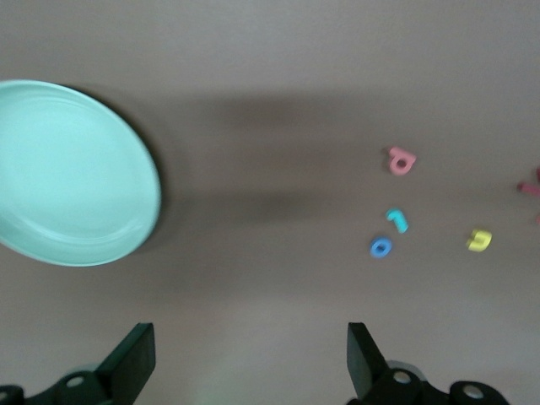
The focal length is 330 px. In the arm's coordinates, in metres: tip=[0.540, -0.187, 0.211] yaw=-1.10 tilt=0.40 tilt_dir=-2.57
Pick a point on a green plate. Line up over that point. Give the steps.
Green plate: at (81, 194)
Going straight down, the gripper lands at: (253, 170)
Gap right in the picture ≈ -0.190 m
Gap up in the picture ≈ -0.018 m
Picture right, in the arm's axes = (cos(yaw), sin(yaw)) = (cos(-1.10), sin(-1.10)) = (0.454, -0.891)
Picture up, in the arm's axes = (-sin(yaw), cos(yaw)) = (0.891, 0.454)
Move = gap right × picture right + gap up × picture up = -0.190 × (0.454, -0.891) + (-0.018) × (0.891, 0.454) = (-0.102, 0.161) m
Goal = tip + move = (0.540, -0.187) + (-0.102, 0.161) = (0.438, -0.026) m
Distance to move = √((-0.102)² + 0.161²) = 0.191 m
Lined up before moving (within 0.02 m)? 0.191 ≥ 0.02, so no
